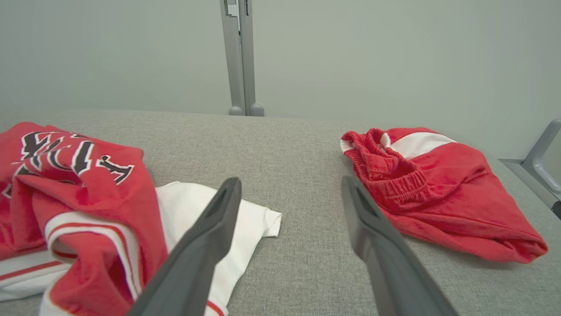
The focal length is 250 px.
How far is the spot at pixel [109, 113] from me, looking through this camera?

0.405 m

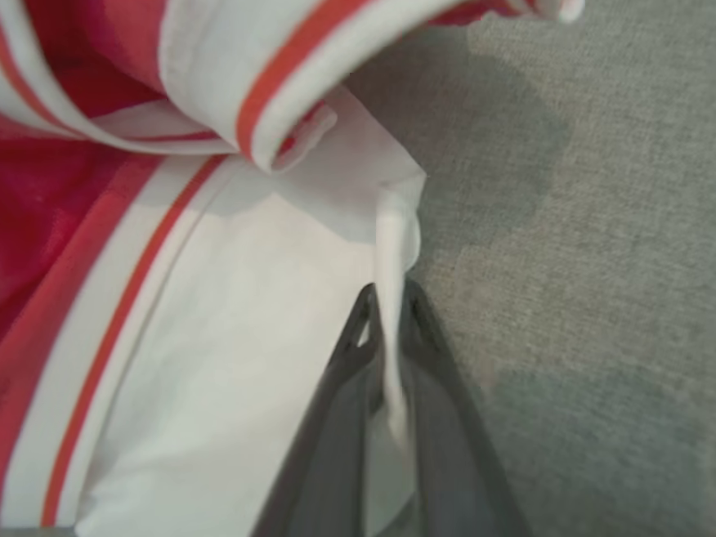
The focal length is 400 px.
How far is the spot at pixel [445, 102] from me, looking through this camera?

0.106 m

